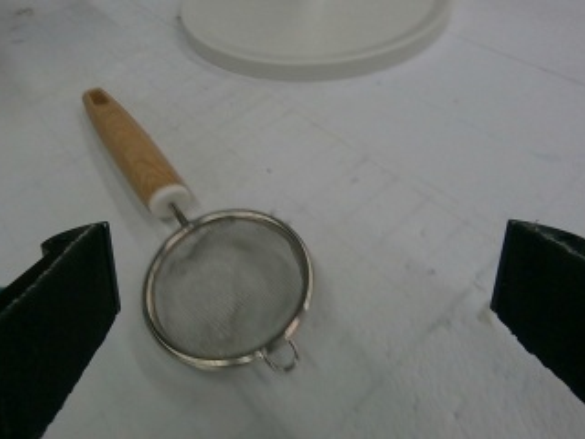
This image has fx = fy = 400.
1. Is the camera more than 300 millimetres away from the spot at pixel x=154, y=412?
No.
2. Guess how far the strainer at x=229, y=289 is from the lens. A rough figure will do. Write numbers in words.
One hundred sixty-eight millimetres.
3. How far would I have to move to get from the strainer at x=229, y=289 to the spot at pixel x=90, y=408 in a straight line? A rough figure will do. Write numbers in words.
Sixty-eight millimetres.
4. The spot at pixel x=117, y=403 or the spot at pixel x=181, y=39: which one is nearer the camera?
The spot at pixel x=117, y=403.
5. Please compute the straight-line distance between the spot at pixel x=459, y=152 and the spot at pixel x=31, y=372. A rough figure will do. Write numbers in words.
Two hundred seven millimetres.
6. Kindly provide the distance between the spot at pixel x=117, y=403 and the spot at pixel x=181, y=39. A rough figure will do. Write numbers in words.
Two hundred fifty-nine millimetres.
